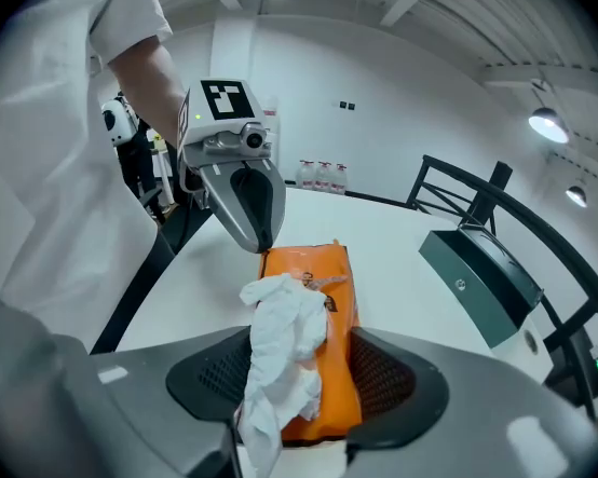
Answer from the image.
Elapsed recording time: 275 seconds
Question: depth of the pack @ (335, 283)
Answer: Roughly 10.4 centimeters.

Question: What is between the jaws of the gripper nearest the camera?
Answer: A crumpled white wipe is between its jaws, in front of an orange packet.

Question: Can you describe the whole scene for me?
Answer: A person in white is working at a white table with a grey gripper that has a black-and-white square marker on top. An orange packet and a crumpled white sheet are in front of the camera, with a dark green box off to the right. Clear bottles stand in the background, and lamps hang from the ceiling of the white-walled room.

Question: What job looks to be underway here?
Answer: Someone seems to be using hand-held grippers to pull a wipe out of a packet.

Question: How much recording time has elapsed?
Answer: 275 seconds

Question: In three-dimensional space, how far apart are the pack @ (335, 283) and the spot at pixel (261, 203)?
Answer: 11.8 centimeters

